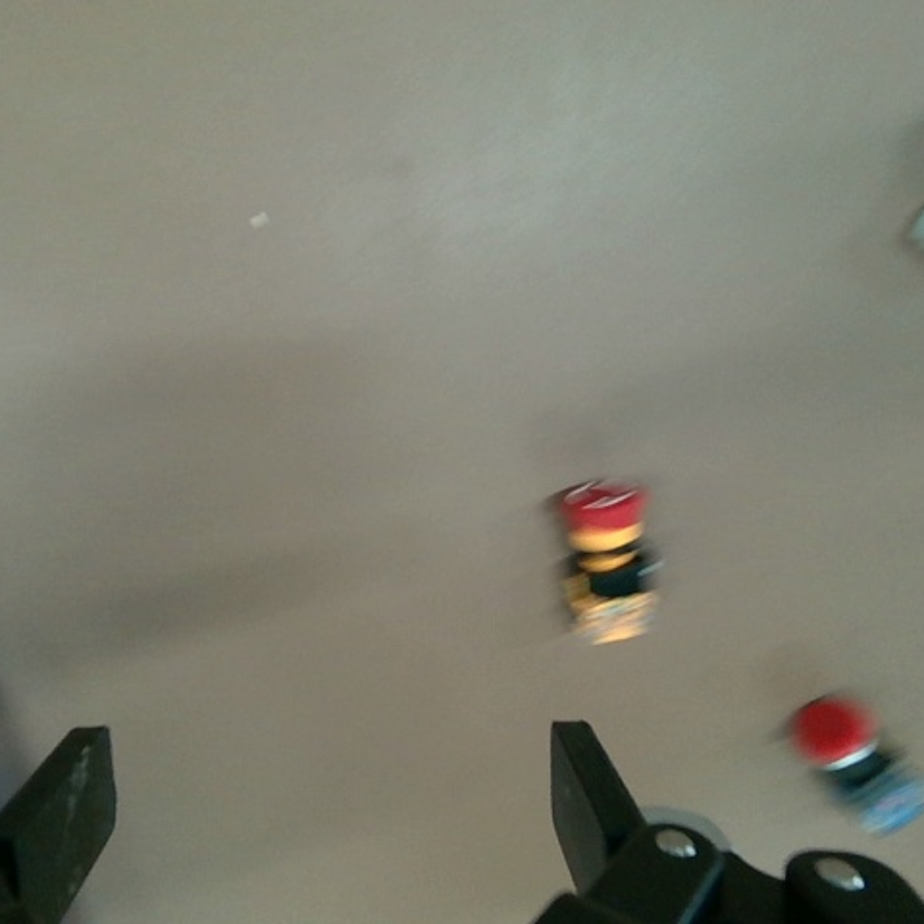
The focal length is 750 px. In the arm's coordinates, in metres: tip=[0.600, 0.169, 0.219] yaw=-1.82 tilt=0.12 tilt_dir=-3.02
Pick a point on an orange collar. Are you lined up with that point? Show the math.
Orange collar: pixel (607, 559)
Going straight down, the gripper lands at: (337, 485)
Offset right in the picture ~ 0.134 m
Offset up in the picture ~ -0.035 m
Picture right, in the arm's axes = (cos(yaw), sin(yaw)) = (cos(-1.82), sin(-1.82)) = (-0.247, -0.969)
Picture up, in the arm's axes = (-sin(yaw), cos(yaw)) = (0.969, -0.247)
Move = offset right * picture right + offset up * picture up = 0.134 * (-0.247, -0.969) + (-0.035) * (0.969, -0.247) = (-0.067, -0.121) m
New position = tip + move = (0.600, 0.169) + (-0.067, -0.121) = (0.533, 0.048) m
Length of the move = sqrt((-0.067)**2 + (-0.121)**2) = 0.138 m
Lined up (within 0.02 m)? 0.138 >= 0.02, so no
